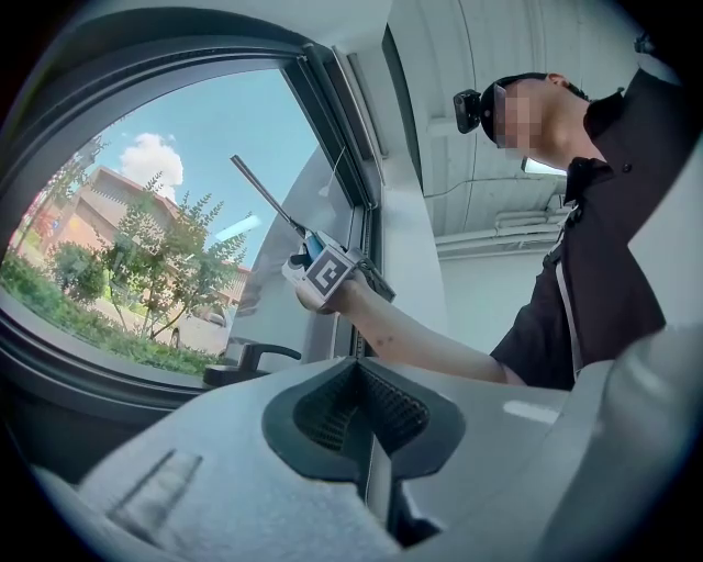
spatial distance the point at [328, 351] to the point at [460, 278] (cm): 221.8
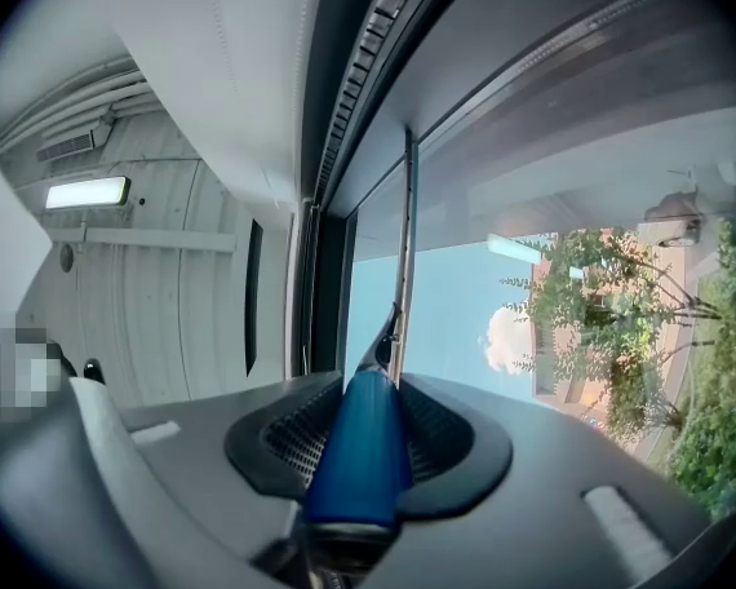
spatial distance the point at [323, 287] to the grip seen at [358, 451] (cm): 38.2
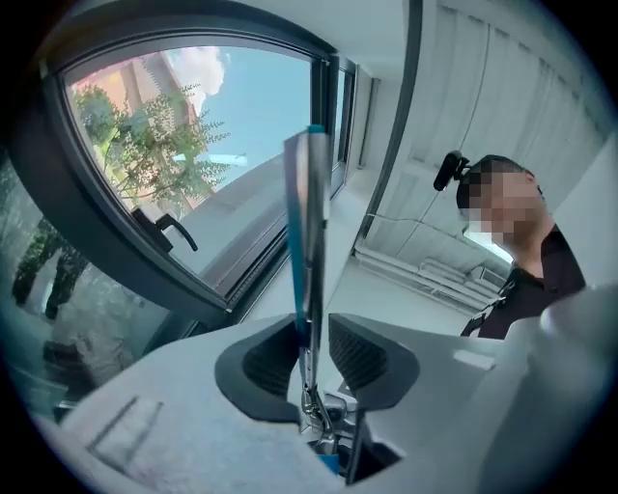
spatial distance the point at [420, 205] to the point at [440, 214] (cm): 28.9
